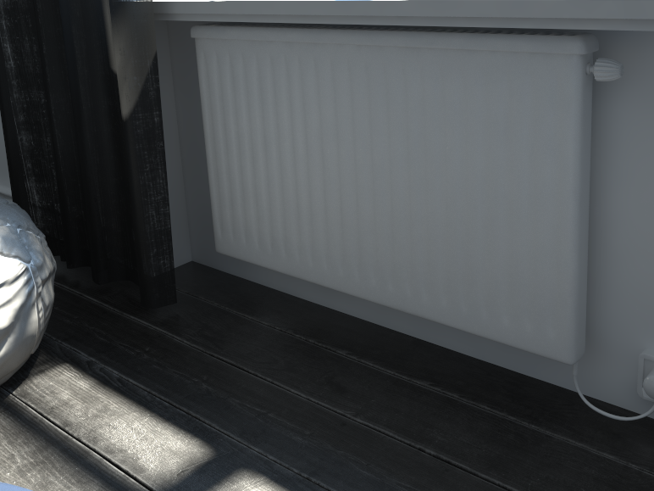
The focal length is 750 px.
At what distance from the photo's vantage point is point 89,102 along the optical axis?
6.16 ft

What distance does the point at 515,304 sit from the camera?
142 cm

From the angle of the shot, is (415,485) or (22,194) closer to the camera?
(415,485)

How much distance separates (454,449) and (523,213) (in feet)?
1.42

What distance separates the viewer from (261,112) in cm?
172

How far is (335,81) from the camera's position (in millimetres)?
1535

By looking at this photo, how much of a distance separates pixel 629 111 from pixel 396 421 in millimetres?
706

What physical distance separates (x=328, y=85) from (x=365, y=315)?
22.8 inches

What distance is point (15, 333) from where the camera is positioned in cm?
159

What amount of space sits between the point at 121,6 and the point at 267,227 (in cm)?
62

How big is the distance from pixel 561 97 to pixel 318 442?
2.45 ft

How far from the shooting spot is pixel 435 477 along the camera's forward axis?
1.31 metres

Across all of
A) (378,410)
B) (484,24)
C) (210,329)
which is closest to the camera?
(484,24)

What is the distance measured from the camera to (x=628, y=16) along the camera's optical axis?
3.43 ft

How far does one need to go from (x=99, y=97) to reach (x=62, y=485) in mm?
945

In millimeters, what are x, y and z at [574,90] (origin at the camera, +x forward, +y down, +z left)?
(1197, -254, -409)

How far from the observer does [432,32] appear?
134 centimetres

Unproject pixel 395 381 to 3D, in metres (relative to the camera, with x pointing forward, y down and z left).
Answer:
(1.58, 0.27, -0.14)

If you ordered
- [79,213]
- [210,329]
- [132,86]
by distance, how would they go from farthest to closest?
[79,213]
[210,329]
[132,86]

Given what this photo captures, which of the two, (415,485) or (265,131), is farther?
(265,131)

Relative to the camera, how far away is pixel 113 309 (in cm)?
198

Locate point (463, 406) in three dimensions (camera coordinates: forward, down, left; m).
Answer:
(1.48, 0.31, -0.26)
